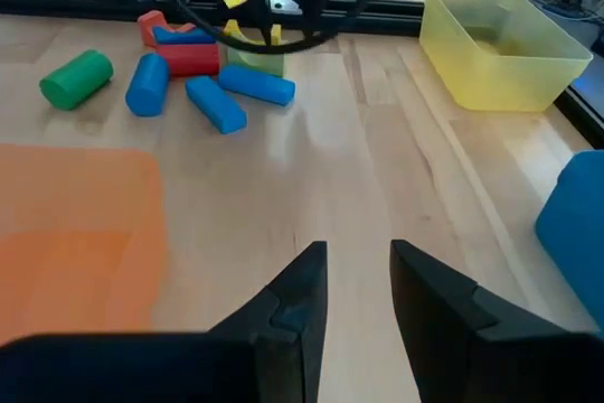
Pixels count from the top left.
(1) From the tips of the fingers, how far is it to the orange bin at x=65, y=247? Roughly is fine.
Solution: 221 mm
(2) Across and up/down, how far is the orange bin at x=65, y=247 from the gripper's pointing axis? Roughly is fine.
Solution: 179 mm to the left and 58 mm down
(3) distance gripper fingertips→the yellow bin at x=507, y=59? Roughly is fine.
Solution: 329 mm
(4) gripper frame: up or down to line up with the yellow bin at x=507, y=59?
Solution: up
